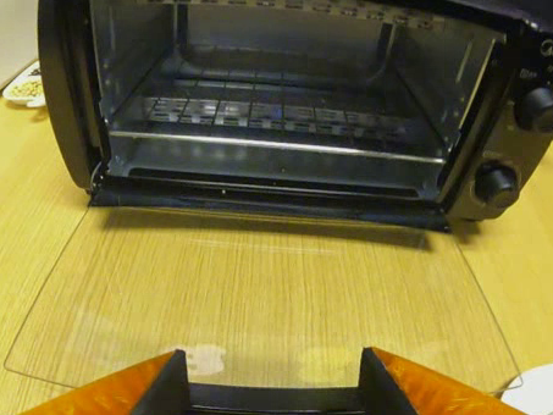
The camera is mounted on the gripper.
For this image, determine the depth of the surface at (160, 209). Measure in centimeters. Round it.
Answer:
The camera is 25 centimeters from the surface at (160, 209).
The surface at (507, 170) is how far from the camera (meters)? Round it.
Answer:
I'd say 0.23 meters.
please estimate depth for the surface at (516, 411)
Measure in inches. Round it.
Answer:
Approximately 3 inches.
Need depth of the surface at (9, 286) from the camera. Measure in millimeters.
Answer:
The camera is 209 millimeters from the surface at (9, 286).
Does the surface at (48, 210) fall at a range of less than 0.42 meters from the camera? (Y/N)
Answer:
Y
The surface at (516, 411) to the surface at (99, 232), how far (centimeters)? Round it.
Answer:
I get 26 centimeters.
